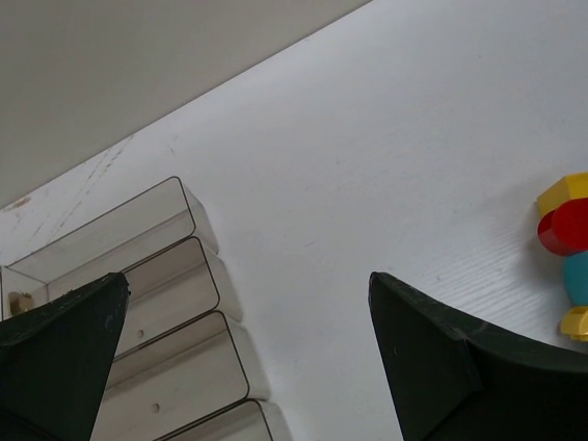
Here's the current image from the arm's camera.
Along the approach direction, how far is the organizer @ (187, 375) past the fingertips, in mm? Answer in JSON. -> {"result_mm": 62}
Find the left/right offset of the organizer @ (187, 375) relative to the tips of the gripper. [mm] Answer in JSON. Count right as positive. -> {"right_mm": -65}
